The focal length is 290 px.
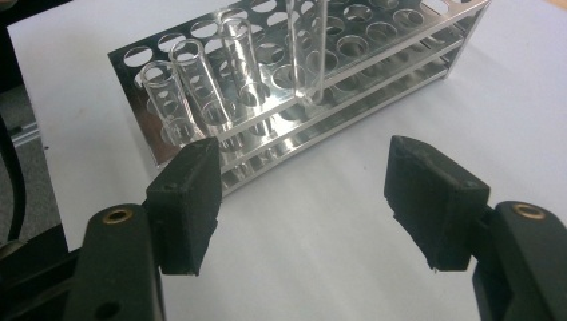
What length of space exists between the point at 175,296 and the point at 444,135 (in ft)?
0.748

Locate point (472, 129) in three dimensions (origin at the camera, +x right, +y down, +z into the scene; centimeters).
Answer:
(15.2, -2.5, 23.2)

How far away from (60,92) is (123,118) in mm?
79

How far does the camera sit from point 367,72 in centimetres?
20.8

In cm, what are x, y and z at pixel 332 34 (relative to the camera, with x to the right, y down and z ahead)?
(3.2, -8.1, 18.6)

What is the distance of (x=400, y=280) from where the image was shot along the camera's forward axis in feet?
0.590

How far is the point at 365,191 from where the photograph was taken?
210 mm

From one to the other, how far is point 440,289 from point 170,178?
0.177 metres

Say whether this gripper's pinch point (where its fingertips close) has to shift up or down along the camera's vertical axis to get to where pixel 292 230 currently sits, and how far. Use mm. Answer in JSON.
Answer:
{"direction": "down", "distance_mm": 42}

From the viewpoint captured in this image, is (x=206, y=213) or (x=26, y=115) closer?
(x=206, y=213)

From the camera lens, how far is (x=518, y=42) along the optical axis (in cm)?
27.8

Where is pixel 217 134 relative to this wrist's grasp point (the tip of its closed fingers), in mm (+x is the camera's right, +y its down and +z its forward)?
(-44, -20, 44)

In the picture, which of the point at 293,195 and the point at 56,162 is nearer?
the point at 293,195

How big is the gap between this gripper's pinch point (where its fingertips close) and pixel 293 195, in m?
0.102

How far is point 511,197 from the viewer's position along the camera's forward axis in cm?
20.2

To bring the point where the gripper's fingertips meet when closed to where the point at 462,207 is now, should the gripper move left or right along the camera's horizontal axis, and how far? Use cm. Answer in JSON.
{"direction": "right", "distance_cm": 3.5}

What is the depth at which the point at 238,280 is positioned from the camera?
18.6cm

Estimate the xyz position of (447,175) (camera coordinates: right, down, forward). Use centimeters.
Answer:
(4.2, 0.4, 7.4)

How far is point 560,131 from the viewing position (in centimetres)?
22.6

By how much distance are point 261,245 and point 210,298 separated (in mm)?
45

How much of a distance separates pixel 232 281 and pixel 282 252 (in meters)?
0.037

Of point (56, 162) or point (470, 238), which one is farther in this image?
point (56, 162)

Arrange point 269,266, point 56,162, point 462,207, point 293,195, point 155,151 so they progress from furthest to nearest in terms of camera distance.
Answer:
1. point 56,162
2. point 293,195
3. point 269,266
4. point 155,151
5. point 462,207

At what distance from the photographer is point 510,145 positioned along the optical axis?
0.223 m

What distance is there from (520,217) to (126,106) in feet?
0.943

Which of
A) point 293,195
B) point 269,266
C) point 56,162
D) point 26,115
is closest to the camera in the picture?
point 269,266

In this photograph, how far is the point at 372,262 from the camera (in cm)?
18.6
